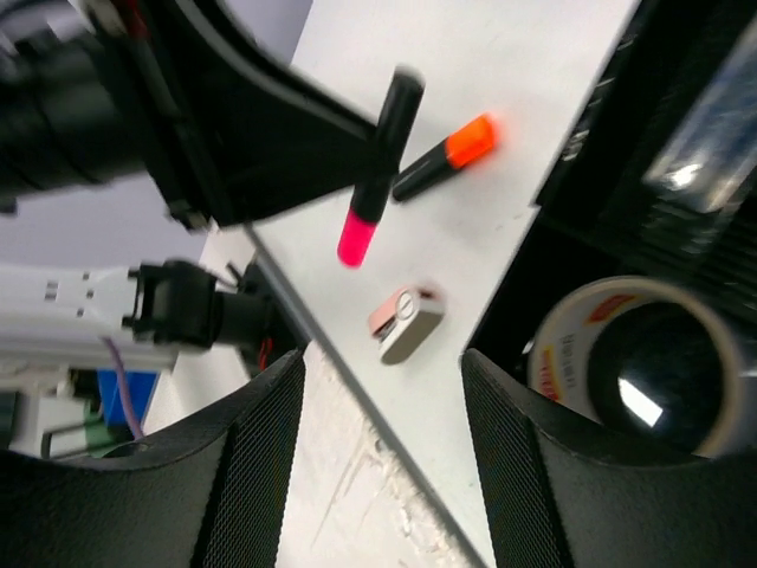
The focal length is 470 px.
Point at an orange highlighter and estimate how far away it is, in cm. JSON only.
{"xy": [474, 141], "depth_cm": 32.2}
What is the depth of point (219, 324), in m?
0.488
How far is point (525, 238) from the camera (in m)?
0.235
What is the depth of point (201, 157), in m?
0.185
